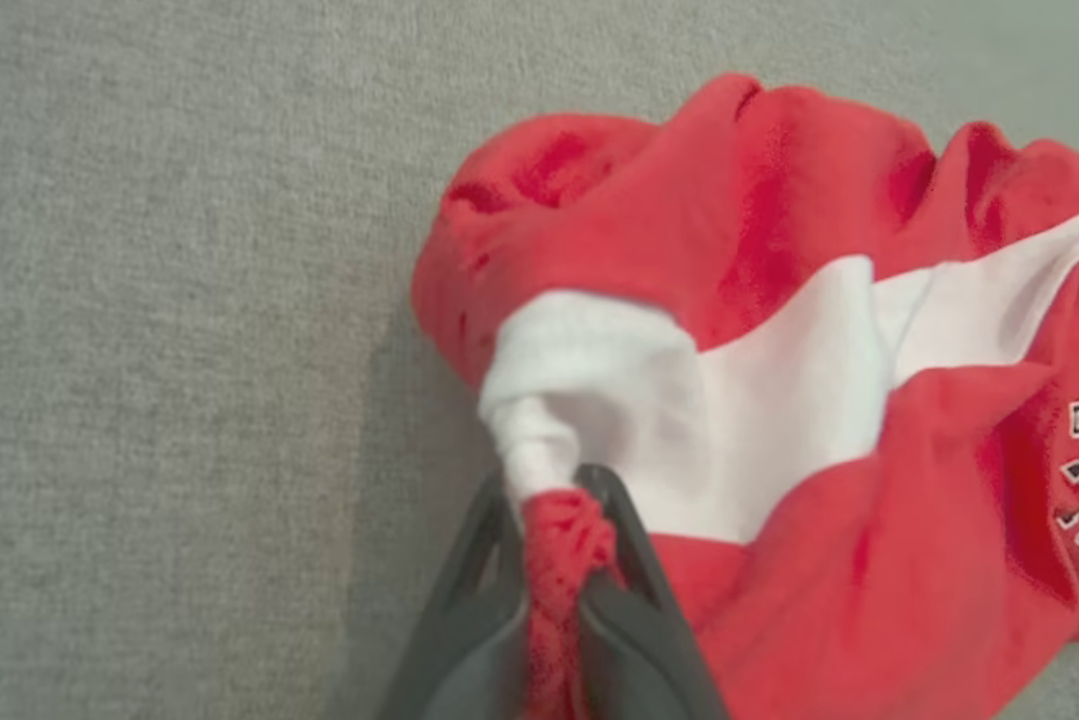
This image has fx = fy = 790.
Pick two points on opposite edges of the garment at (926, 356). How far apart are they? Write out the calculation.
Physical span ≈ 12.9 cm
Edges: (855, 102), (1020, 690)
Apparent span = √((1020 − 855)² + (690 − 102)²) = 611 px
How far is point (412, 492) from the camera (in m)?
0.149
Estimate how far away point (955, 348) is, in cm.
16.6
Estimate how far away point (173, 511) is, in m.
0.130
